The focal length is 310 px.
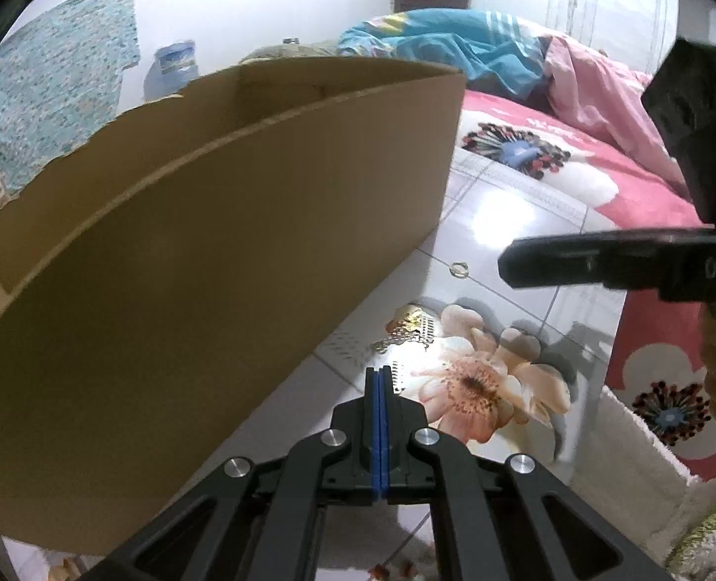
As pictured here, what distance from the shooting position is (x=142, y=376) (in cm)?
6.3

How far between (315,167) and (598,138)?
0.562 m

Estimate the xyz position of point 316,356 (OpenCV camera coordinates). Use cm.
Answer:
(-2.0, 3.2, 14.5)

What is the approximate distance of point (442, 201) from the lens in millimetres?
191

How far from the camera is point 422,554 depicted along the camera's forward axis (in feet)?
0.273

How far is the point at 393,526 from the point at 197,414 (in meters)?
0.086

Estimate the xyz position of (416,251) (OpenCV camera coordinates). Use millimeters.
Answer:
(38, -25, 194)

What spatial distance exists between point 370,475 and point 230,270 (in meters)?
0.064

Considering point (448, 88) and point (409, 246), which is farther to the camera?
point (409, 246)

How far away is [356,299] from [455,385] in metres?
0.066

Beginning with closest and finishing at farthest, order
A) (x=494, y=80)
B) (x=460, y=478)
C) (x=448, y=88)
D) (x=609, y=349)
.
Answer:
(x=460, y=478) < (x=448, y=88) < (x=609, y=349) < (x=494, y=80)

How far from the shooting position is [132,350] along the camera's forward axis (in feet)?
0.189

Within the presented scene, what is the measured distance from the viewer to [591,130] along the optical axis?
1.184ft

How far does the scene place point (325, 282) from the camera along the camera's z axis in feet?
0.399

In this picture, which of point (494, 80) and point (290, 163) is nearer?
point (290, 163)

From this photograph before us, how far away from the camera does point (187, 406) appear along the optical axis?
84 mm

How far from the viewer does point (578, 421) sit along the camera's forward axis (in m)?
0.113

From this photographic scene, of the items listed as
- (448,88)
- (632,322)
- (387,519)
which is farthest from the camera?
(632,322)

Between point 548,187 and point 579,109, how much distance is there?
0.358 m

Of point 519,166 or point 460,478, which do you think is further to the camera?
point 519,166

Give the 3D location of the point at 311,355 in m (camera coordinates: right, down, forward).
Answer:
(-0.023, 0.032, 0.145)

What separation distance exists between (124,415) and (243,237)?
61mm

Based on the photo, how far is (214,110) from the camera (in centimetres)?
21.9
